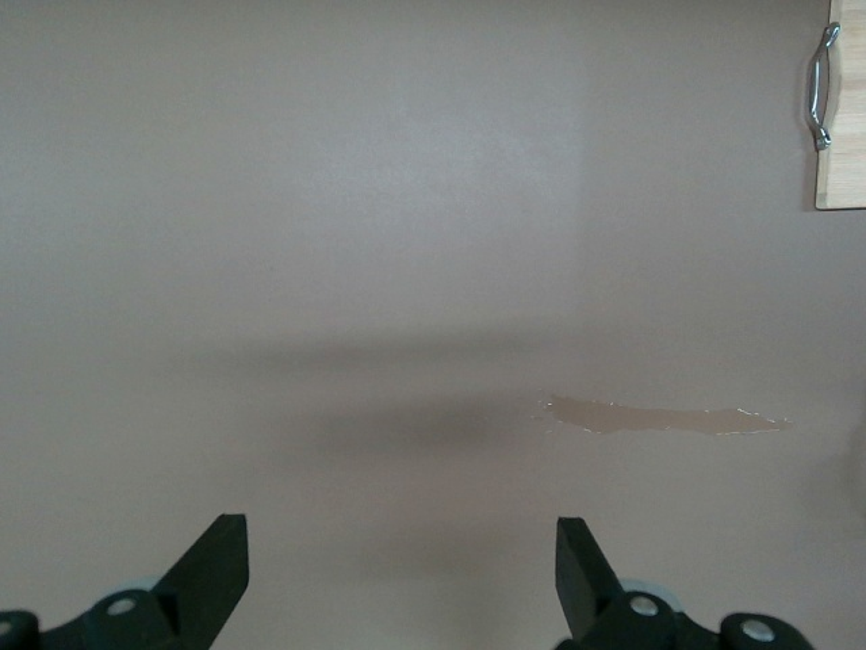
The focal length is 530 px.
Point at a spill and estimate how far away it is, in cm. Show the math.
Pixel: (593, 416)
Endpoints: (550, 412), (783, 429)
Size in the image = √((783 − 550)² + (429 − 412)²) = 234 px
True size ≈ 27.0 cm
Depth = focal length × true size ÷ size in the image = 530 × 27.0 ÷ 234 = 61.2 cm
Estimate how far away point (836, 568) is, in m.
0.625
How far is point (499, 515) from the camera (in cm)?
59.7
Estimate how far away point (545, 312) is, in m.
0.558
